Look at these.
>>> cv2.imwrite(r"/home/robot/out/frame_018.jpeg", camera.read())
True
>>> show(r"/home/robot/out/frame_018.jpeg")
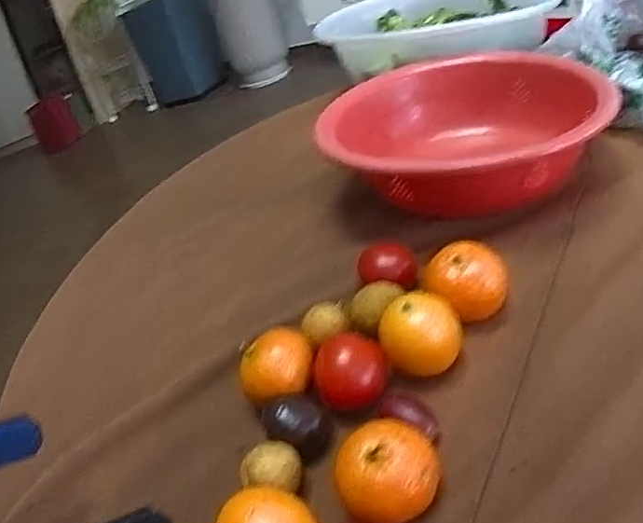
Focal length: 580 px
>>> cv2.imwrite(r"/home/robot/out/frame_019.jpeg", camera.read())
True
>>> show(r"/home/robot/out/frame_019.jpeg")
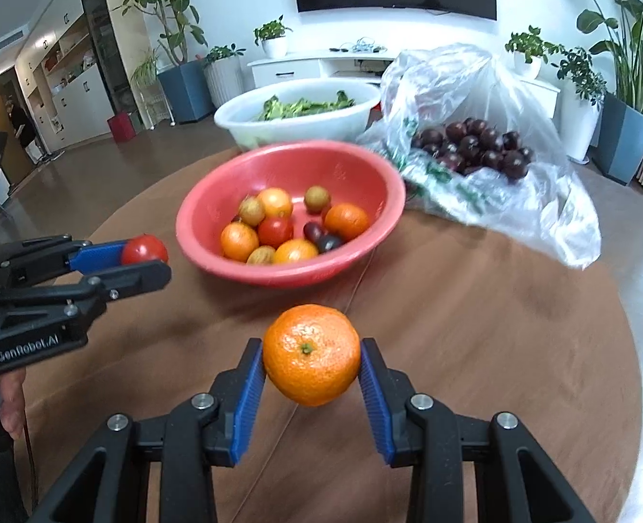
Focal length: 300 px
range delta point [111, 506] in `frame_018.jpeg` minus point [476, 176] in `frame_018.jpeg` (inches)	-2
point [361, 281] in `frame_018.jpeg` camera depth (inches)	12
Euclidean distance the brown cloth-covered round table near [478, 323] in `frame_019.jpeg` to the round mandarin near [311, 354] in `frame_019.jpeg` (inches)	6
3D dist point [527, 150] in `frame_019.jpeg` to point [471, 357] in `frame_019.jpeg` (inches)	10
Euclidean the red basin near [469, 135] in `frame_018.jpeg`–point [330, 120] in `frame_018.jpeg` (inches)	4
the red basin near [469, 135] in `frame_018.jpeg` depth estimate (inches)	17
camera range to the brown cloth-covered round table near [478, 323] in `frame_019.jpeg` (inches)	8
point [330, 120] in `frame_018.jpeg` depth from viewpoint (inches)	15
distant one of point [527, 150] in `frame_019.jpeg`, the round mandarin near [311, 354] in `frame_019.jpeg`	point [527, 150] in `frame_019.jpeg`
